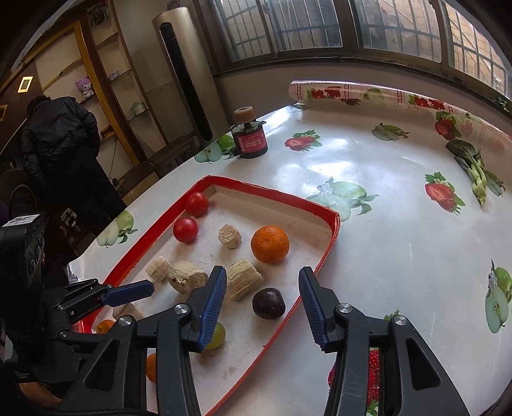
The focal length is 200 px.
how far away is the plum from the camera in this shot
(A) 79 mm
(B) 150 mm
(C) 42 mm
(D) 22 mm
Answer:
B
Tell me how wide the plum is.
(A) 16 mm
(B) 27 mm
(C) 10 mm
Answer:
B
